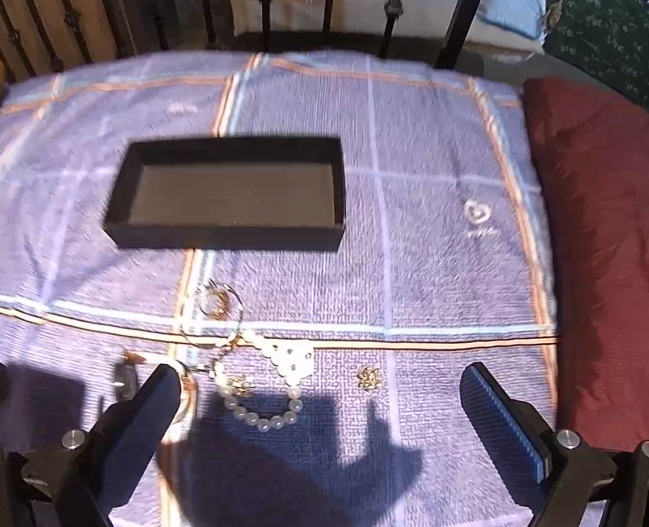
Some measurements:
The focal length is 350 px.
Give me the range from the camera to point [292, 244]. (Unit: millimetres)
roughly 277 millimetres
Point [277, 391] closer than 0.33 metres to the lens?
yes
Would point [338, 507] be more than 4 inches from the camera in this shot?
yes
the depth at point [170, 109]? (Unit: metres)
roughly 0.337 metres
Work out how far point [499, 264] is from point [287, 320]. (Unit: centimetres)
roughly 19.4 centimetres
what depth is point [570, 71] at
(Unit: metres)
roughly 1.401 metres
